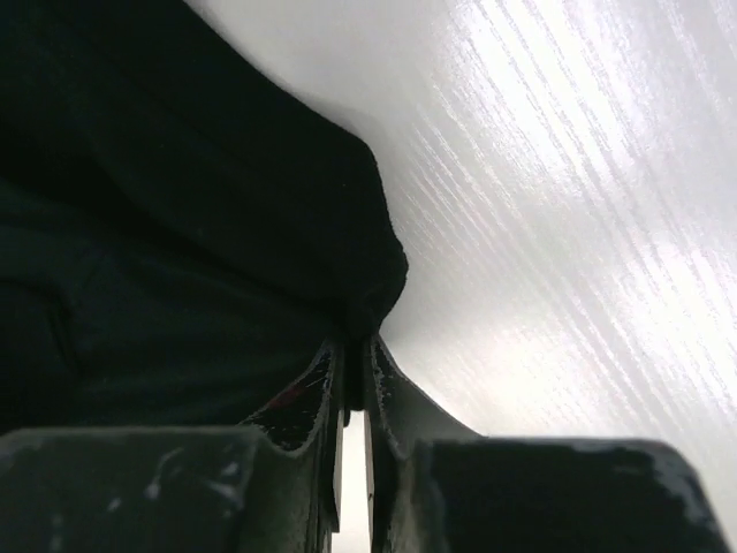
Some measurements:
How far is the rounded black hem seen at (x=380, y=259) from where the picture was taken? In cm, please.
approx. 14.1cm

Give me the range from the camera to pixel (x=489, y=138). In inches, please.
approx. 4.7in

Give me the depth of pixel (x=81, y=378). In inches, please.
approx. 7.3in

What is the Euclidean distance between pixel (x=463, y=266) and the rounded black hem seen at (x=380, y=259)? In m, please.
approx. 0.026m

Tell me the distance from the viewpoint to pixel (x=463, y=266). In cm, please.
approx. 14.0cm

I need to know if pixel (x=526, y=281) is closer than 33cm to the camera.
yep

